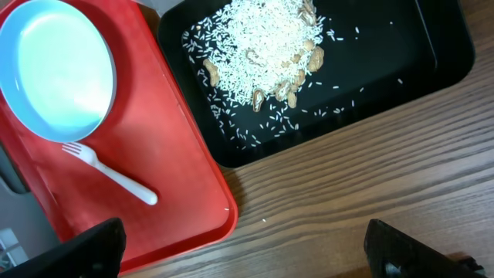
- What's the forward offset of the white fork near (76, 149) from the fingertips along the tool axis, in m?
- About 0.251 meters.
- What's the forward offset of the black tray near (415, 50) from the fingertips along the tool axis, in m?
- About 0.205 meters.
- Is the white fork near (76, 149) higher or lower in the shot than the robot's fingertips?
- Higher.
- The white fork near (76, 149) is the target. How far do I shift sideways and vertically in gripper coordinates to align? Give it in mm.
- 249 millimeters left, then 95 millimeters down.
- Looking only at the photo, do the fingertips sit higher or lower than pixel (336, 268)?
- Higher.
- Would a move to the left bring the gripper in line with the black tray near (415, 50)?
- No.
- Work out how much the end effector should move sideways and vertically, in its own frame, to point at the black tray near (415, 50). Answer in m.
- 0.178 meters right, then 0.047 meters up.
